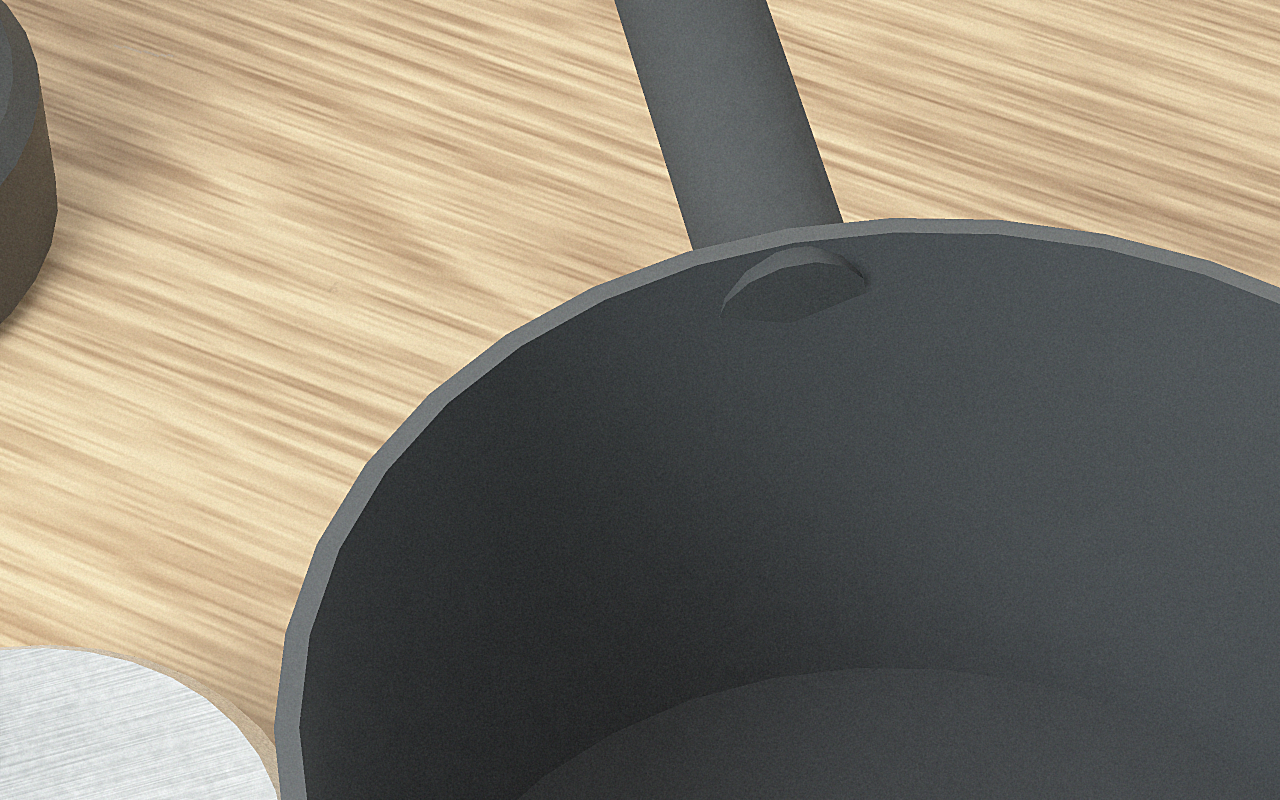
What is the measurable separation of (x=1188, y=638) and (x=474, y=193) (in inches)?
6.79

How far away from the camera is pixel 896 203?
0.585 meters

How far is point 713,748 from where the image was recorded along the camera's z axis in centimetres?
49.0

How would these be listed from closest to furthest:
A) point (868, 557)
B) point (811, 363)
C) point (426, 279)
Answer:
point (811, 363), point (868, 557), point (426, 279)

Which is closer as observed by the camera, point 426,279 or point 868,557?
point 868,557

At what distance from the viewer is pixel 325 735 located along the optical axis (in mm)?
401

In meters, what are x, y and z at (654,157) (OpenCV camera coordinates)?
(0.003, -0.045, 0.593)

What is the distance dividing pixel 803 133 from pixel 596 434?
53 millimetres

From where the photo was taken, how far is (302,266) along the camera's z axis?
57.1 centimetres

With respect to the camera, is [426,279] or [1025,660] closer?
[1025,660]

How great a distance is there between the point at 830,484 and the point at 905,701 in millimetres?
45

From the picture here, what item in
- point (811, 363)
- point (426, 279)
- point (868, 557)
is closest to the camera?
point (811, 363)

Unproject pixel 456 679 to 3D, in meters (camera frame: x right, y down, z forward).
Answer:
(-0.026, 0.040, 0.449)

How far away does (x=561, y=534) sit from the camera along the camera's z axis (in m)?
0.452

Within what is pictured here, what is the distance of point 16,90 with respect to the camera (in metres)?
0.551

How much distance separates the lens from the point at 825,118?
0.601 m

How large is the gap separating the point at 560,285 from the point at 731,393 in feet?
0.395

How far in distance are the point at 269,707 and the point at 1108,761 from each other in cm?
13.1

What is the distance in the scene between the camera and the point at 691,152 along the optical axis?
1.480 ft

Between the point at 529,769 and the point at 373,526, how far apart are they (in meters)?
0.087

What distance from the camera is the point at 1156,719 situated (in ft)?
1.618

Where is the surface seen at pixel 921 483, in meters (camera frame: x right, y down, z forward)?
(0.042, 0.012, 0.472)
